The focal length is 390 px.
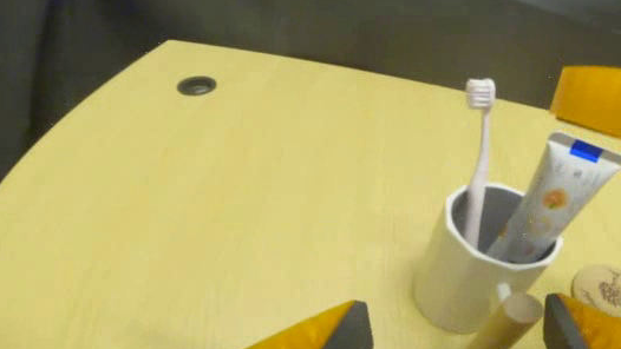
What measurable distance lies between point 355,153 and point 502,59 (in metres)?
0.371

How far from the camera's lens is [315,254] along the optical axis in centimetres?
30.8

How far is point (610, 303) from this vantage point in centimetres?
24.7

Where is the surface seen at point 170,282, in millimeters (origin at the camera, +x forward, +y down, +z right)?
(275, 93, -117)

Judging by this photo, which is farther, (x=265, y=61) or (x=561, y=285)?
(x=265, y=61)

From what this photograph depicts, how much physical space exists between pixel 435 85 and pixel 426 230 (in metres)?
0.409

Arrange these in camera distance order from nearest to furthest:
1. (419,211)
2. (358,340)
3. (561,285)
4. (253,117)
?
(358,340)
(561,285)
(419,211)
(253,117)

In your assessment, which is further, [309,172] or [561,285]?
[309,172]

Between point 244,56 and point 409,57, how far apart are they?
29.0 centimetres

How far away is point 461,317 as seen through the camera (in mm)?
232

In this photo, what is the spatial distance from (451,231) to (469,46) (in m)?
0.502

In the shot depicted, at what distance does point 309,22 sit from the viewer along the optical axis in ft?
2.016

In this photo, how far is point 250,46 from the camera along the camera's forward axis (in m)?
0.672

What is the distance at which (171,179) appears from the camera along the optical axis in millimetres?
367

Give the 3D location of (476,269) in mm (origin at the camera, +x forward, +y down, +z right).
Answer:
(196, 64, 91)

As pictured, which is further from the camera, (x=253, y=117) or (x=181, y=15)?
(x=181, y=15)

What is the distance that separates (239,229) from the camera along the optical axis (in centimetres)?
32.6

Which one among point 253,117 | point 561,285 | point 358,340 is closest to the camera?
point 358,340

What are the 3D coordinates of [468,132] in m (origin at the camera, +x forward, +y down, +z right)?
(0.487, -0.066, 0.217)

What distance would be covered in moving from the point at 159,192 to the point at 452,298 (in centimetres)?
28.0

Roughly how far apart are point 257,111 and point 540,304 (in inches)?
16.20

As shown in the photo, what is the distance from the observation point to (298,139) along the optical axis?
0.440 m

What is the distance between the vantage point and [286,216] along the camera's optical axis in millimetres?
341
